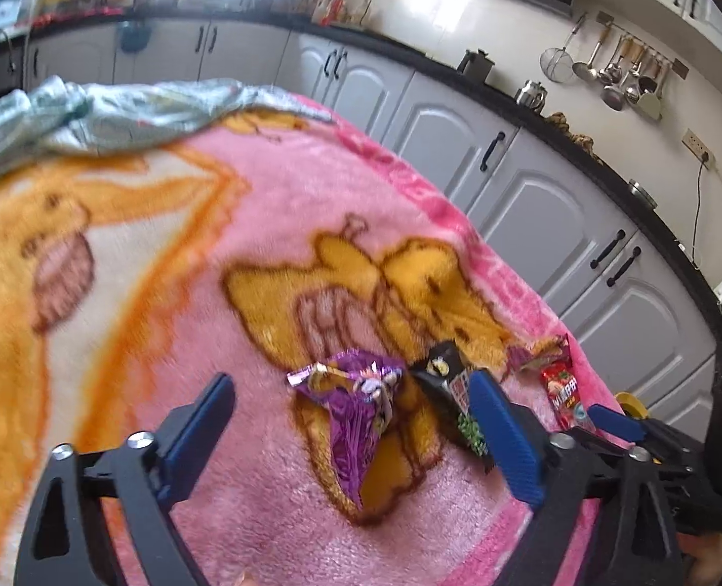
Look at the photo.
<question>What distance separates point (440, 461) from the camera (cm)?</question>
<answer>14.7 cm</answer>
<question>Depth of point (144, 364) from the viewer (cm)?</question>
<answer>12.1 cm</answer>
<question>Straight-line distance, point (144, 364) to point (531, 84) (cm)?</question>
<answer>125.1 cm</answer>
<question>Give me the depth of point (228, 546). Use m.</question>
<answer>0.084 m</answer>
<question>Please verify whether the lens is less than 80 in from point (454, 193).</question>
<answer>Yes</answer>
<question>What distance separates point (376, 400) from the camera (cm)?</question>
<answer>12.5 cm</answer>
